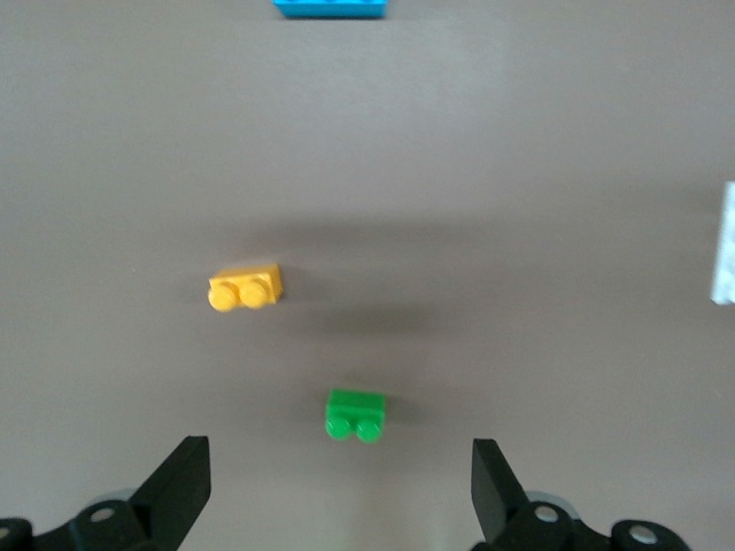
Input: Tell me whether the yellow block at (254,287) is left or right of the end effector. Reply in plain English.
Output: To grasp the yellow block at (254,287), the jaws have to slide left.
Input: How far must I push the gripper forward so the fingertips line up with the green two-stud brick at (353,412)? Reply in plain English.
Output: The along-axis distance from the fingertips to the green two-stud brick at (353,412) works out to 31.3 centimeters.
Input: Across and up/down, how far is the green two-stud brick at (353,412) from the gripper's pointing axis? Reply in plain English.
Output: To line the gripper up with the green two-stud brick at (353,412) in its own frame, it should move 1.0 centimeters left and 11.0 centimeters down.
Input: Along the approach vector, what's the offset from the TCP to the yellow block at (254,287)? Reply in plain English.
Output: To be level with the yellow block at (254,287), the gripper must still advance 27.5 centimeters.
